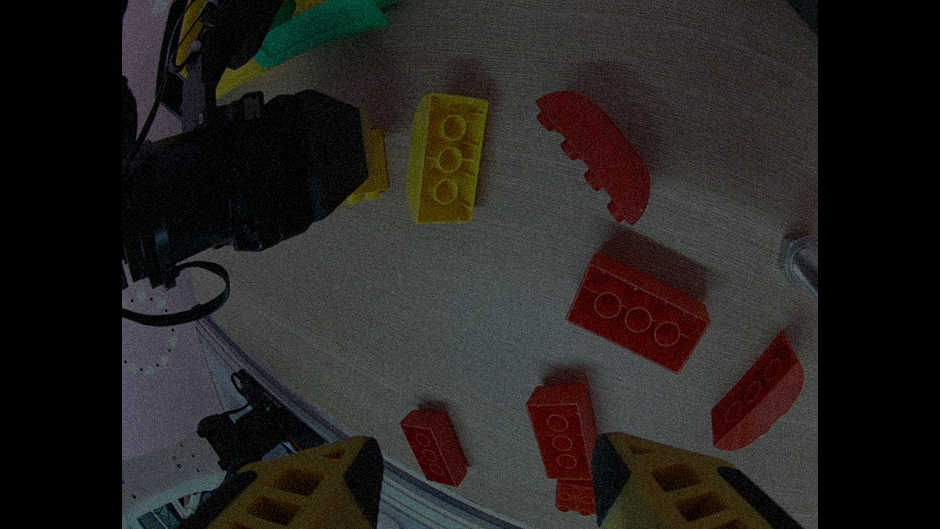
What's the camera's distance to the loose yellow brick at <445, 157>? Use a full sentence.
Looking through the camera, the loose yellow brick at <445, 157> is about 6.8 inches away.
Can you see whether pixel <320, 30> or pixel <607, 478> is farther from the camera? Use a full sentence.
Of the pair pixel <320, 30> and pixel <607, 478>, the one farther out is pixel <320, 30>.
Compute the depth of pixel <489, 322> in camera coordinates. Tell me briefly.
The camera sees pixel <489, 322> at a depth of 8.6 inches.
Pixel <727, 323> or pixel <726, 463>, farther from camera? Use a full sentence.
From the camera's viewpoint, the farther of pixel <727, 323> and pixel <726, 463> is pixel <727, 323>.
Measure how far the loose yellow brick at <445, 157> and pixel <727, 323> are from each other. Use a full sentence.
In the real scene, the loose yellow brick at <445, 157> and pixel <727, 323> are separated by 6.5 inches, point to point.
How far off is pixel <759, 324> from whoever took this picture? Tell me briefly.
The depth of pixel <759, 324> is 5.7 inches.
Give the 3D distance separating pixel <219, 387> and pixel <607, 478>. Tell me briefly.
Between pixel <219, 387> and pixel <607, 478>, the distance is 31.0 inches.
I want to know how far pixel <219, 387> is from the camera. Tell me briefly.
The camera sees pixel <219, 387> at a depth of 22.7 inches.
